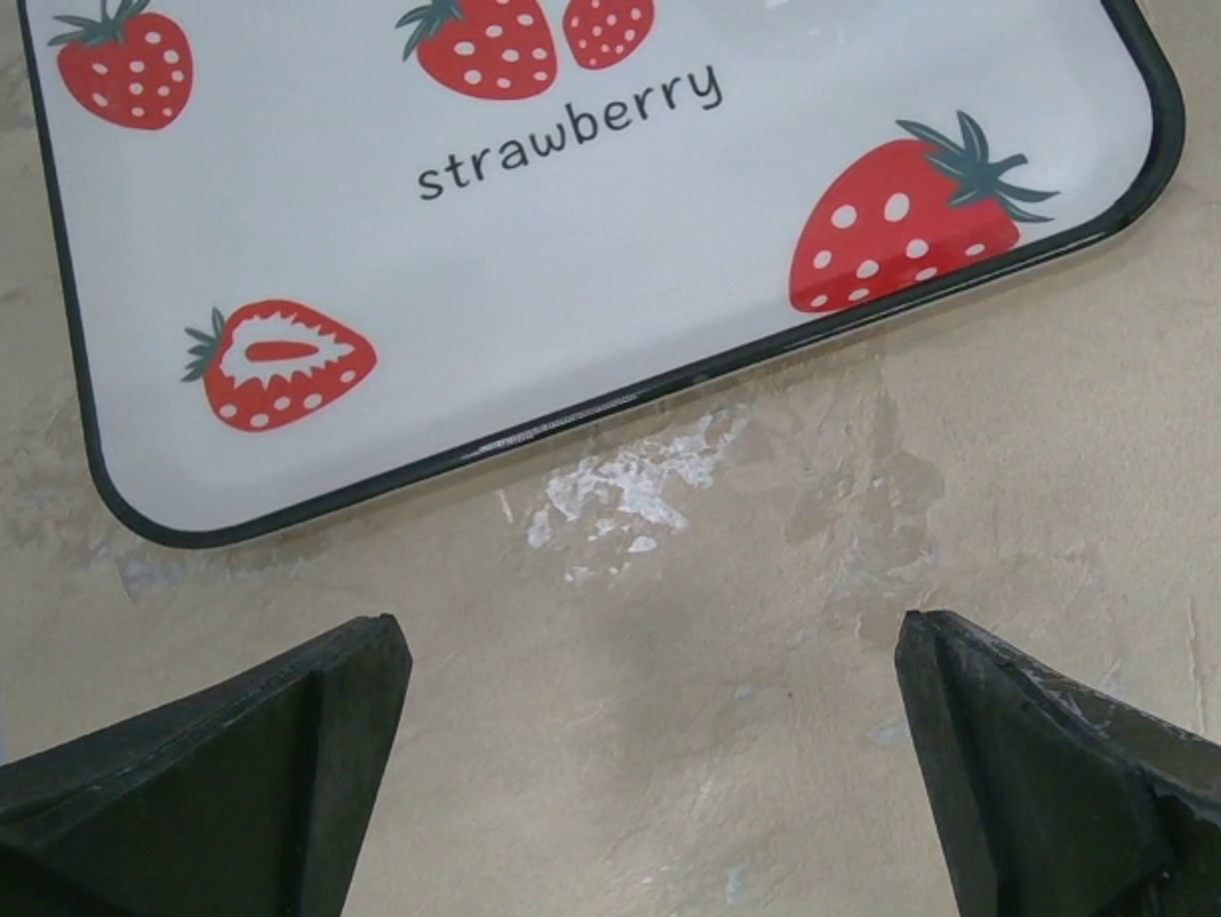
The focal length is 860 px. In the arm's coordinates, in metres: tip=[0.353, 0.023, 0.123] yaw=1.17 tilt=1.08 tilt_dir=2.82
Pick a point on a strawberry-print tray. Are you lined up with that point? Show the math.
Strawberry-print tray: pixel (447, 219)
Where the gripper would land, going straight down: (723, 664)
Offset right in the image ≈ -0.091 m
Offset up in the image ≈ 0.146 m
Image right, in the arm's axes = (cos(yaw), sin(yaw)) = (cos(1.17), sin(1.17)) = (0.390, 0.921)
Image up, in the arm's axes = (-sin(yaw), cos(yaw)) = (-0.921, 0.390)
Move = offset right × image right + offset up × image up = -0.091 × (0.390, 0.921) + 0.146 × (-0.921, 0.390) = (-0.170, -0.027) m
Goal = tip + move = (0.353, 0.023) + (-0.170, -0.027) = (0.183, -0.004) m
Length of the move = √((-0.170)² + (-0.027)²) = 0.172 m
Lined up (within 0.02 m)? 0.172 ≥ 0.02, so no
